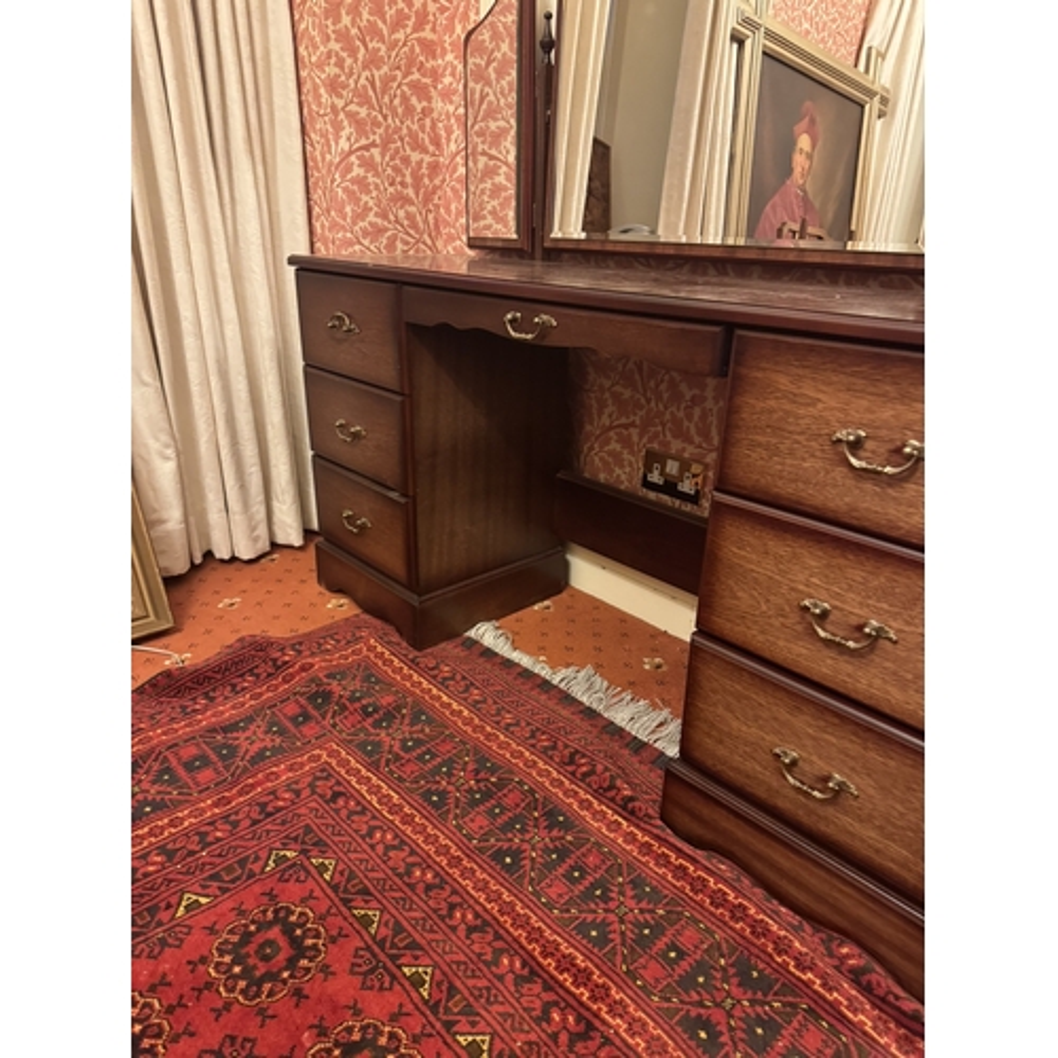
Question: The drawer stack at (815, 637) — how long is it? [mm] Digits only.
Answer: 712

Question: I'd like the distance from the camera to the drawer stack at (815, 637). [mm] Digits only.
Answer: 1053

